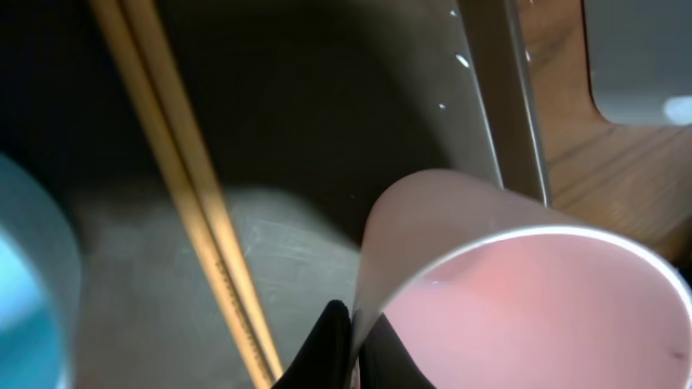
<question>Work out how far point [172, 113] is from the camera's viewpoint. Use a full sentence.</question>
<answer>The photo places point [172, 113] at a depth of 11.6 cm.</answer>
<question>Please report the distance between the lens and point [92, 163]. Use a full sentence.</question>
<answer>Point [92, 163] is at a depth of 11.3 cm.</answer>
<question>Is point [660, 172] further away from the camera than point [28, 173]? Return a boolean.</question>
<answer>True</answer>
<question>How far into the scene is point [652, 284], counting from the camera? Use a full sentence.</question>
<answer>The depth of point [652, 284] is 9.0 cm.</answer>
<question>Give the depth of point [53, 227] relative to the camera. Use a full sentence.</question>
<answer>Along the camera's viewing axis, point [53, 227] is 11.0 cm out.</answer>
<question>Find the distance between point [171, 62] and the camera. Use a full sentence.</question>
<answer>By my estimate, point [171, 62] is 11.2 cm from the camera.</answer>
